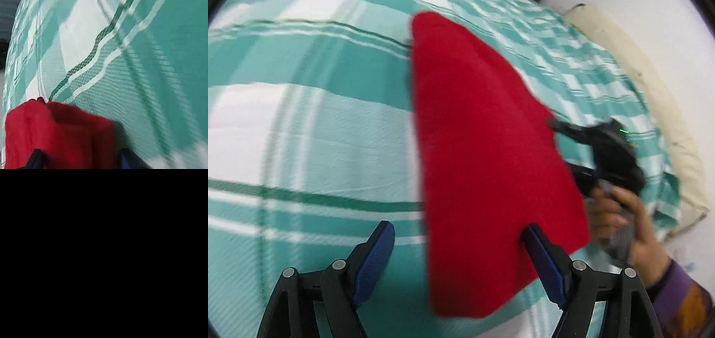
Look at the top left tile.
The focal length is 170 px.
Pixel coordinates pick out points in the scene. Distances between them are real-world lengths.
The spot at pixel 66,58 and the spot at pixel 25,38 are 12 in apart.
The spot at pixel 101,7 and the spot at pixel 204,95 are 4 in apart.
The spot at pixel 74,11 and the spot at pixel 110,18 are 3 in apart.
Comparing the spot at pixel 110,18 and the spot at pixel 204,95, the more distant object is the spot at pixel 110,18.
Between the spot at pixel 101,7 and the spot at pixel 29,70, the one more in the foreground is the spot at pixel 101,7.
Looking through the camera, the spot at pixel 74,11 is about 6 in away.
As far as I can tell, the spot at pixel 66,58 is 6 in from the camera.
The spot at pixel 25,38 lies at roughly 16 in from the camera.
